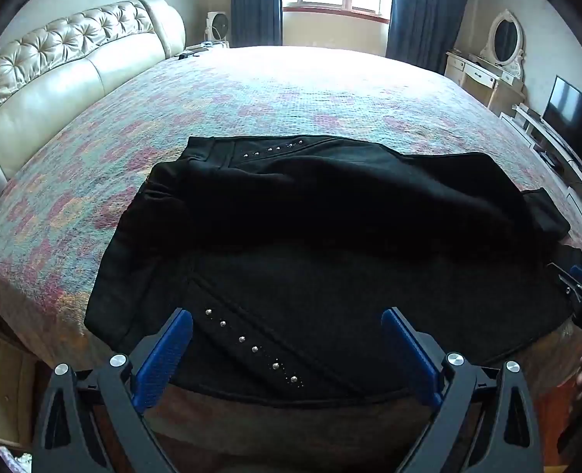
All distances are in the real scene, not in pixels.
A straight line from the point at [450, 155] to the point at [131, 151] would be 546 mm long.
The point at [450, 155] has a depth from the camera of 287 mm.
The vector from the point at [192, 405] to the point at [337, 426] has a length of 107 mm.
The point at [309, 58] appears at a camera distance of 885 mm.
